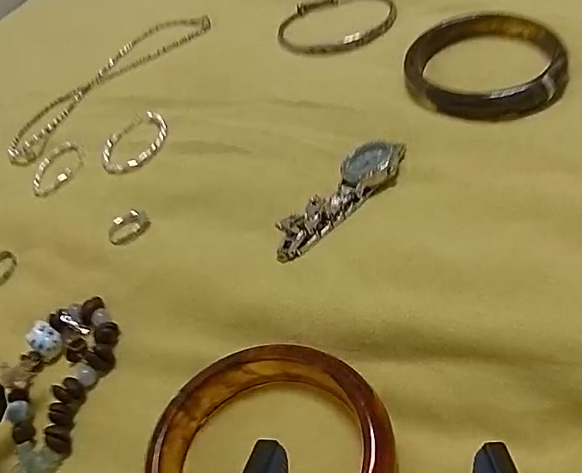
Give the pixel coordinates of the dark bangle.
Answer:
(488, 70)

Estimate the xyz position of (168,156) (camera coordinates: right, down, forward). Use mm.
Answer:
(-61, -40, 255)

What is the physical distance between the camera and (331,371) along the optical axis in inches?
5.82

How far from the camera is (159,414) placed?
16.5 centimetres

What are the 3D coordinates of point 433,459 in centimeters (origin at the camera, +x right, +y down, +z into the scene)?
(3.6, 5.8, 12.5)

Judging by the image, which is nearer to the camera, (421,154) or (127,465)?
(127,465)

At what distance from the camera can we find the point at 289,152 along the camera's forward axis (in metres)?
0.225

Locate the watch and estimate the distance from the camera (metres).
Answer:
[342, 198], 0.197 metres

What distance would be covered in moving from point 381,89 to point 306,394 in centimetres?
14.6

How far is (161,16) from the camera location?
1.255 ft

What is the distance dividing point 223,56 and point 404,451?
9.72 inches

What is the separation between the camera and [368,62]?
253 millimetres

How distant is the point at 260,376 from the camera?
0.520ft

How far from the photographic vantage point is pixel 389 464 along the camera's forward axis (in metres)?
0.125

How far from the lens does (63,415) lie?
0.178m

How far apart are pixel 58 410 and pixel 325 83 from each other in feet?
0.605

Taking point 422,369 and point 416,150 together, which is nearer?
point 422,369

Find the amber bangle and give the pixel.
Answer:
(368,421)

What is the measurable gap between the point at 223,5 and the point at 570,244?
29.9 centimetres

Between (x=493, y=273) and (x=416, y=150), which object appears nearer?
(x=493, y=273)
